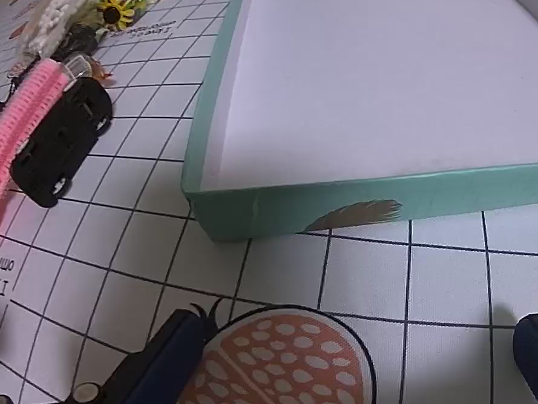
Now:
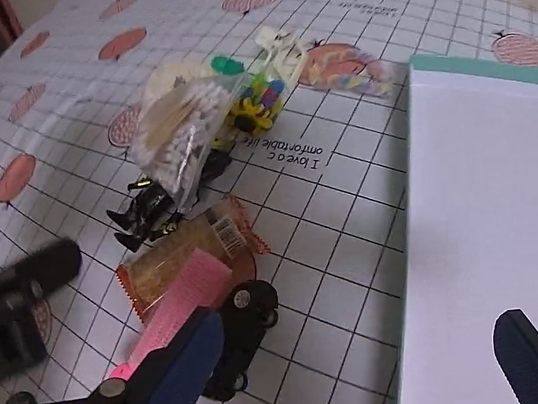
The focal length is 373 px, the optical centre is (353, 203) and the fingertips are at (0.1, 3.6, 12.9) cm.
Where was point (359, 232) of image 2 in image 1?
[197, 54]
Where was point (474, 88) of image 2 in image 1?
out of view
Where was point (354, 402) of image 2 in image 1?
[172, 177]
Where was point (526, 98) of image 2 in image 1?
out of view
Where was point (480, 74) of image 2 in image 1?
out of view
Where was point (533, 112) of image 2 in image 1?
out of view
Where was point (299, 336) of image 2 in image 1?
[127, 135]
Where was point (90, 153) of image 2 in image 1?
out of view
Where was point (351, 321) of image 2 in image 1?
[180, 110]
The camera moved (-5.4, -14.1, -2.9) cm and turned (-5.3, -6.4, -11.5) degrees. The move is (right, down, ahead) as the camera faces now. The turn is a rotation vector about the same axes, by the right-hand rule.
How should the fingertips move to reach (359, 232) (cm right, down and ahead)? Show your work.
Same point in image 1: (197, 54)
Lens distortion: too large to triangulate
Depth ≈ 22.9 cm
Right of the camera = (x - centre x) * depth / focal length = (359 - 353) * 22.9 / 373 = 0.4 cm
Down from the camera = (y - centre y) * depth / focal length = (232 - 203) * 22.9 / 373 = 1.8 cm
From the fingertips = (right, down, depth) - fingertips = (0.4, 1.8, 22.9) - (0.1, 3.6, 12.9) = (0.3, -1.8, 10.0) cm
Would the fingertips close on that exact spot? no
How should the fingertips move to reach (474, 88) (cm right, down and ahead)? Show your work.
Same point in image 1: out of view, so can't triangulate
Depth ≈ 29.7 cm
Right of the camera ≈ 10.4 cm
Down from the camera ≈ -9.9 cm
From the fingertips = (right, down, depth) - fingertips = (10.4, -9.9, 29.7) - (0.1, 3.6, 12.9) = (10.3, -13.5, 16.8) cm
Would the fingertips close on that exact spot? no
